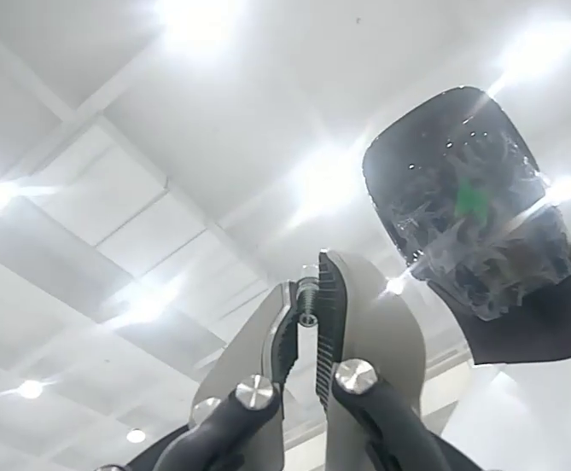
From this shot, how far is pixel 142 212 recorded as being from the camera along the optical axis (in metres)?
4.080

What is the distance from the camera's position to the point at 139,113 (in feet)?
12.274

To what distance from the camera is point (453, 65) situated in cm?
353.6

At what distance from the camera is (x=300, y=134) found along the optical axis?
3843 mm

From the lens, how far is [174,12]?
351.6 centimetres

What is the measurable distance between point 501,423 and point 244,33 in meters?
3.646

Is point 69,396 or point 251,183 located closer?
point 251,183

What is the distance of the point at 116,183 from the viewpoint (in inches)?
157.39

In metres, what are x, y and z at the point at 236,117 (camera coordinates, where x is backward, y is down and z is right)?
(-3.749, -1.047, -0.378)

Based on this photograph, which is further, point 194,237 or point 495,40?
point 194,237

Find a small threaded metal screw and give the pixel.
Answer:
(305,302)

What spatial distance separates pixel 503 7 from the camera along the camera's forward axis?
3256 millimetres

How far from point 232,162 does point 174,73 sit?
35.18 inches

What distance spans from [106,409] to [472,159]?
586.0cm

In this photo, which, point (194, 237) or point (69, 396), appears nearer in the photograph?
point (194, 237)

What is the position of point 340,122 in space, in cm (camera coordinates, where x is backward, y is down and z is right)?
(-379.3, -101.7, 54.8)

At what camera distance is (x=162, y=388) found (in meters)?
5.066

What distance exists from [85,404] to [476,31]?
5.848m
